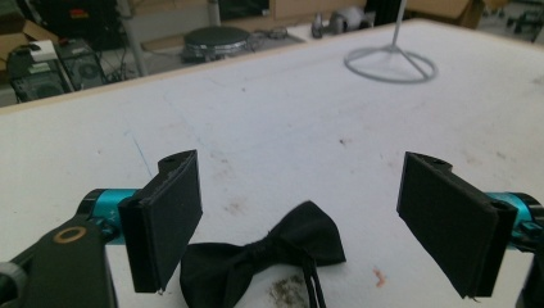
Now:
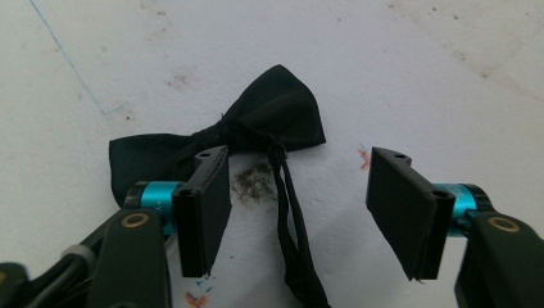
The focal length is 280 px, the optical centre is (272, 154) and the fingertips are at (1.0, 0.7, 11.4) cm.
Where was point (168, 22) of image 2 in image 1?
[229, 167]
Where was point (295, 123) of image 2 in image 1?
[322, 244]
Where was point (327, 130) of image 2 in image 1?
[347, 252]
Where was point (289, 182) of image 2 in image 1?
[318, 289]
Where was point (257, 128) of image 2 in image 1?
[294, 244]
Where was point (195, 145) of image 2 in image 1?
[247, 253]
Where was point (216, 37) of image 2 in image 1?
[262, 179]
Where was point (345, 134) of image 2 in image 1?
[362, 256]
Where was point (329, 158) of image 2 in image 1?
[349, 275]
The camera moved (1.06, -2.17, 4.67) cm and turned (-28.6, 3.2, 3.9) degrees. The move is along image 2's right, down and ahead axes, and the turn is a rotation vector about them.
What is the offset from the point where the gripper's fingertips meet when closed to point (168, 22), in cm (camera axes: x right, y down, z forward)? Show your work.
In image 1: (229, 167)
Lens distortion: small
Corrected for the turn = (229, 167) rotated by (28.6, -3.2, -3.9) degrees = (203, 21)
Disparity in x = 203 - 168 = 35 px
Pixels from centre = 203 - 272 = -69 px
Depth = (focal length × move right - pixels from centre × move ahead) / disparity = (280 × 1.06 - (-69) × 4.67) / 35 = (296.8 - (-322.23)) / 35 = 619.03 / 35 = 17.7 cm
Right of the camera = (x - centre x) × depth / focal length = (168 - 272) × 17.7 / 280 = -6.6 cm
Down from the camera = (y - centre y) × depth / focal length = (22 - 154) × 17.7 / 280 = -8.3 cm
Offset = (right, down, depth) - fingertips = (-6.6, -8.3, 17.7) - (1.0, 0.7, 11.4) = (-7.6, -9.0, 6.3) cm
Between the fingers? no
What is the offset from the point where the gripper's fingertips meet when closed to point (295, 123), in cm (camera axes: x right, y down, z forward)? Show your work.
In image 1: (322, 244)
Lens distortion: small
Corrected for the turn = (322, 244) rotated by (28.6, -3.2, -3.9) degrees = (306, 98)
Disparity in y = 98 - 123 = -25 px
Pixels from centre = 98 - 154 = -56 px
Depth = (focal length × move down - pixels from centre × move ahead) / disparity = (280 × (-2.17) - (-56) × 4.67) / (-25) = (-607.6 - (-261.52)) / (-25) = -346.08 / (-25) = 13.8 cm
Right of the camera = (x - centre x) × depth / focal length = (295 - 272) × 13.8 / 280 = 1.1 cm
Down from the camera = (y - centre y) × depth / focal length = (123 - 154) × 13.8 / 280 = -1.5 cm
Offset = (right, down, depth) - fingertips = (1.1, -1.5, 13.8) - (1.0, 0.7, 11.4) = (0.1, -2.2, 2.4) cm
Between the fingers? no
